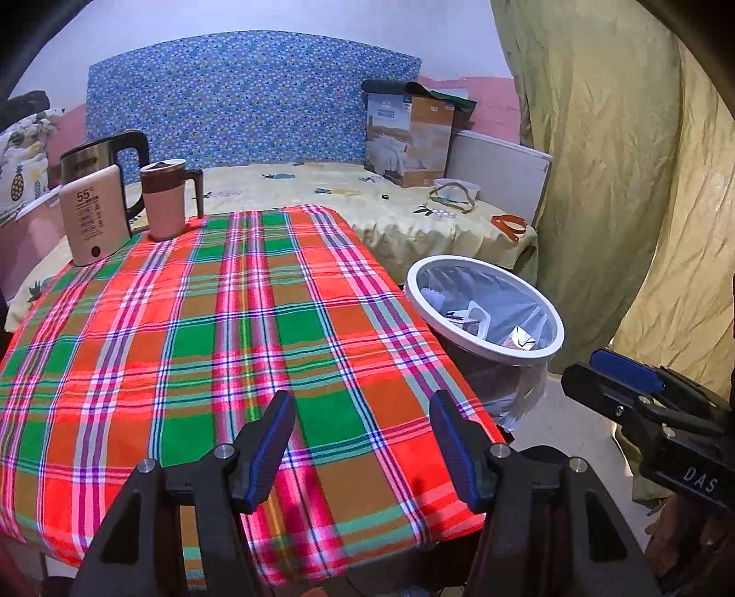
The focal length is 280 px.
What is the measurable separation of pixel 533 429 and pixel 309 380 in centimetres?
89.4

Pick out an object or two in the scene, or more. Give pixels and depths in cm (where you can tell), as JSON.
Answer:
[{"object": "pink mug", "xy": [165, 201], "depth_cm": 35.8}, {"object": "green curtain", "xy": [621, 160]}, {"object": "plaid tablecloth", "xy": [192, 330], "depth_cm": 24.4}, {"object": "kettle", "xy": [110, 151]}, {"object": "white-rimmed trash bin", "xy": [542, 354], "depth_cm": 28.2}]

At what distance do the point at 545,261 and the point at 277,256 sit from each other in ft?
3.610

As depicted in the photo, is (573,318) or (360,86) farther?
(360,86)

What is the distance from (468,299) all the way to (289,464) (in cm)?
42.1

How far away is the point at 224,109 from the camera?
100.6 cm

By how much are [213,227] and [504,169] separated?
1.264 meters

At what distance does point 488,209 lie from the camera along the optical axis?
43.55 inches

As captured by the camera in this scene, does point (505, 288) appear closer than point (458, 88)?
Yes

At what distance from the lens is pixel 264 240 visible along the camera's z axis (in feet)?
1.360

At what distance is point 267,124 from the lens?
46.00 inches

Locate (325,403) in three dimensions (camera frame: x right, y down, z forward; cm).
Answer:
(-2.9, 6.2, 20.8)

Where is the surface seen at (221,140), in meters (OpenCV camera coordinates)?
(-0.750, -0.948, 1.115)

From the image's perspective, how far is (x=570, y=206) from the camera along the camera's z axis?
80.2 centimetres

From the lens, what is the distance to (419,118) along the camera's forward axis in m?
1.083

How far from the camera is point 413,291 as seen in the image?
1.136 ft

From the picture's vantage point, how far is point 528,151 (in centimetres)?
93.2

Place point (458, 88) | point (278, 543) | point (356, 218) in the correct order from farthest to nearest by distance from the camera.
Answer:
point (458, 88), point (356, 218), point (278, 543)
